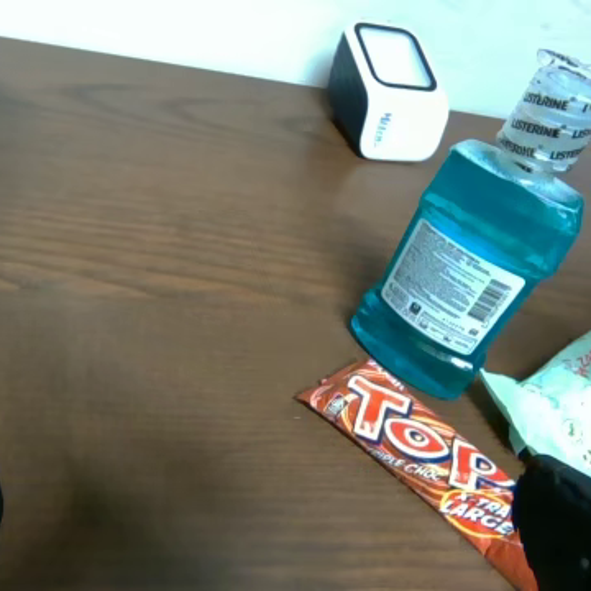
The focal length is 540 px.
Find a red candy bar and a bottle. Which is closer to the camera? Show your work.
Red candy bar: at (358, 399), depth ≈ 27.3 cm
Bottle: at (493, 229), depth ≈ 24.1 cm
Compare the depths: 24.1 < 27.3
Answer: bottle
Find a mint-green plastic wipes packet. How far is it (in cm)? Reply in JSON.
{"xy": [588, 411], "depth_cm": 29.0}
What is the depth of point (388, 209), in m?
0.448
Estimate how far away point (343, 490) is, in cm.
25.3
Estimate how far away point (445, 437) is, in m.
0.262
